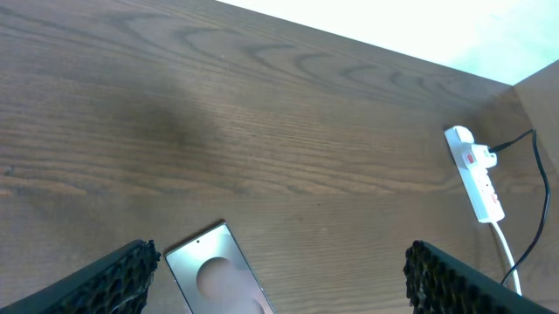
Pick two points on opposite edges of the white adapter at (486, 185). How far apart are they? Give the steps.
Physical size: about 20.0 cm
Endpoints: (463, 127), (499, 219)
Size in the image = sqrt((499 - 463)^2 + (219 - 127)^2) = 99 px
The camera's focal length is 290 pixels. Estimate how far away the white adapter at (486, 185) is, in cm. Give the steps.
Depth = focal length * physical size / size in the image = 290 * 20.0 / 99 = 58.6 cm
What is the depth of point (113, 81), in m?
0.359
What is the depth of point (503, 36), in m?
0.680
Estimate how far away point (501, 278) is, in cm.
52.1
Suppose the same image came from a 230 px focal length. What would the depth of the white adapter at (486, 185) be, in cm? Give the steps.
Depth = focal length * physical size / size in the image = 230 * 20.0 / 99 = 46.5 cm
